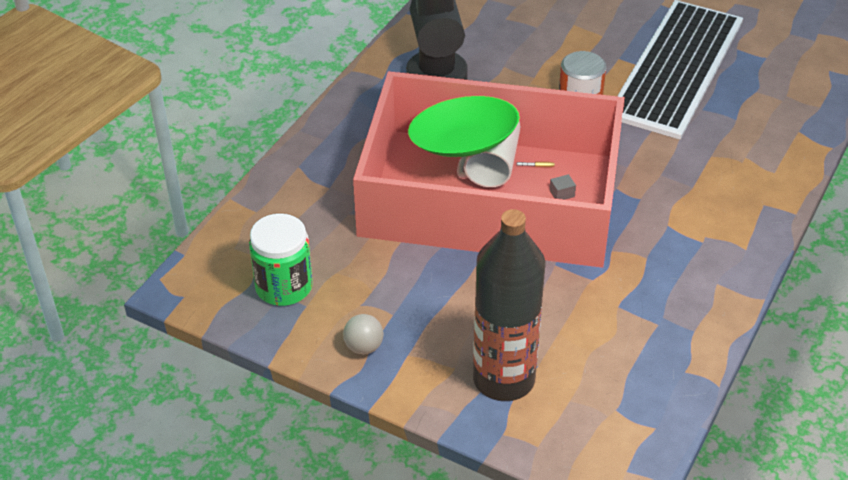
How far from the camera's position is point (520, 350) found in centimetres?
175.4

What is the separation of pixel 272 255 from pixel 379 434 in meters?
0.836

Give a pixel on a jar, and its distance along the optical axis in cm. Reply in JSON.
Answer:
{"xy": [280, 259], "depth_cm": 188.2}

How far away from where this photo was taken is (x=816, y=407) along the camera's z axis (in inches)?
104.66

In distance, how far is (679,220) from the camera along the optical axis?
6.800 feet

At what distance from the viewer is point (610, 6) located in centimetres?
246.9

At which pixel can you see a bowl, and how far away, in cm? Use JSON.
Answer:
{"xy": [464, 126], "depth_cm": 210.0}

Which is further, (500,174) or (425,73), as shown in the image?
(425,73)

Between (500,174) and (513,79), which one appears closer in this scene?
(500,174)

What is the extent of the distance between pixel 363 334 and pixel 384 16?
74.30 inches

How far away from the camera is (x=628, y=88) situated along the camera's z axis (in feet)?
7.460

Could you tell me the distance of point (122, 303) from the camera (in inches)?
112.79

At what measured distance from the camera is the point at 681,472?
5.722 feet

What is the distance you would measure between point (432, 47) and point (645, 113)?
373mm

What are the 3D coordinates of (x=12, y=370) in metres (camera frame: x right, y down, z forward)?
(-0.847, 0.269, 2.737)

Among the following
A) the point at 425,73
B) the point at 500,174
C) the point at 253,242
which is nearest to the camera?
the point at 253,242

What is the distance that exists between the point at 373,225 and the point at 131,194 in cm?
123.8

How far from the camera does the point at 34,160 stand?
8.209 feet

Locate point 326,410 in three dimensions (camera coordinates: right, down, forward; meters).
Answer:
(-0.195, 0.341, 2.660)
